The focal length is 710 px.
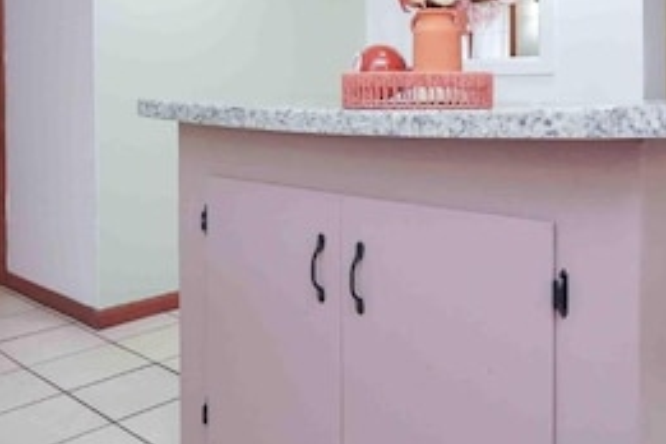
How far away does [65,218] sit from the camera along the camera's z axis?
353 cm

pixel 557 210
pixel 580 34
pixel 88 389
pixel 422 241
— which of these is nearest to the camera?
pixel 557 210

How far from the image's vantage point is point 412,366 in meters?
1.29

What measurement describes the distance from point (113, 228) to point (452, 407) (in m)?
2.46

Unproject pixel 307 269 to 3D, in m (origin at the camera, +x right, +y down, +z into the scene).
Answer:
(-0.04, 0.09, 1.47)

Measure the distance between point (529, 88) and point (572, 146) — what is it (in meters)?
2.66

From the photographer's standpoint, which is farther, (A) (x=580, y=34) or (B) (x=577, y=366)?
(A) (x=580, y=34)

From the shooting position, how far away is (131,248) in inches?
135

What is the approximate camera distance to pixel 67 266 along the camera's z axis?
3541 millimetres

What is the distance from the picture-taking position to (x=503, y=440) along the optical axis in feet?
3.80

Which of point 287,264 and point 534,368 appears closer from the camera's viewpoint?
point 534,368

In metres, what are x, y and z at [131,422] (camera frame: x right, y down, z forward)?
(-0.60, 0.60, 2.42)

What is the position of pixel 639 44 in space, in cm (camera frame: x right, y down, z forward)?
(139, -80, 301)

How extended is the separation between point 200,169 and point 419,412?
2.58ft

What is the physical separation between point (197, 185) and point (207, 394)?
1.60 ft

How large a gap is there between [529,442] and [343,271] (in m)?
0.46

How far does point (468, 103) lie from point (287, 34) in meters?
2.73

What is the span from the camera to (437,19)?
1.42 metres

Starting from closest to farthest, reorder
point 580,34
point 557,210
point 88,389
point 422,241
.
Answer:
point 557,210
point 422,241
point 88,389
point 580,34

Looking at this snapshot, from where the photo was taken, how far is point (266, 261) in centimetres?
156

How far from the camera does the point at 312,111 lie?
132cm

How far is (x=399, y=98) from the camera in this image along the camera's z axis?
1.33 metres

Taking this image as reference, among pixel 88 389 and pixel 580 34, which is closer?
pixel 88 389
